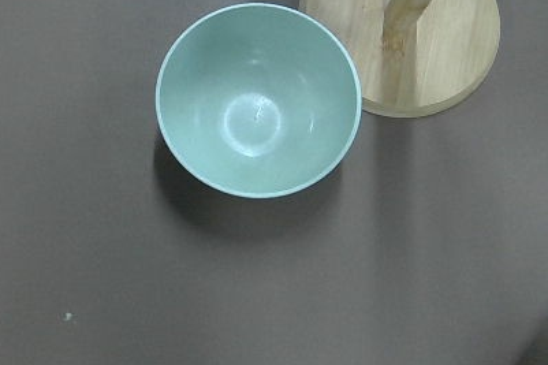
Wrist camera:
Question: With col = int(2 * x / width), which index would the wooden stand near (x=410, y=7) get, column 1 or column 0?
Answer: column 1

Question: From the viewpoint of someone looking out from the camera, is the wooden stand near (x=410, y=7) on their right or left?
Answer: right

